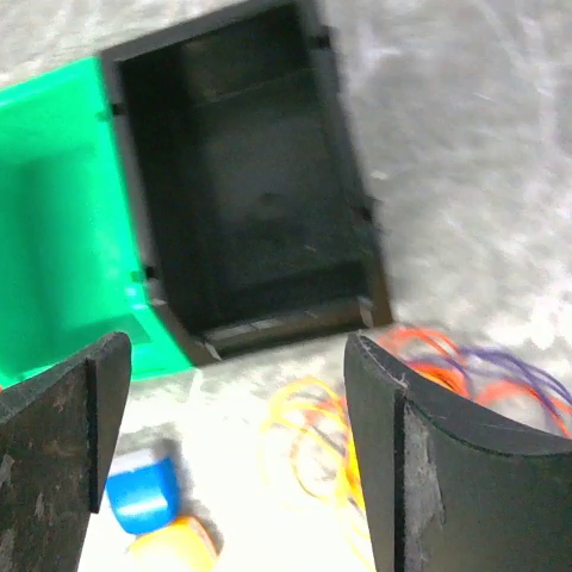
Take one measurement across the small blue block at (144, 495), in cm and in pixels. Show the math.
Real size ≈ 5.0 cm
Edges: (133, 453), (153, 530)
Size in pixels = √((153 - 133)² + (530 - 453)²) = 80 px
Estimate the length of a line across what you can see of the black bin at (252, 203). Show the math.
Real size ≈ 11.6 cm
Edges: (131, 203), (354, 154)
Size in pixels = √((354 - 131)² + (203 - 154)²) = 228 px
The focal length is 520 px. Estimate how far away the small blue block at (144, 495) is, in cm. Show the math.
Distance = focal length × real size / size in pixels = 520 × 5.0 / 80 = 32.5 cm
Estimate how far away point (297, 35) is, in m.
0.286
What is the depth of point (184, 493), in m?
0.342
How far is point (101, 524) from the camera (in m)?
0.355
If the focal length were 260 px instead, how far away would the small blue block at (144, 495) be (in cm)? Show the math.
Distance = focal length × real size / size in pixels = 260 × 5.0 / 80 = 16.2 cm
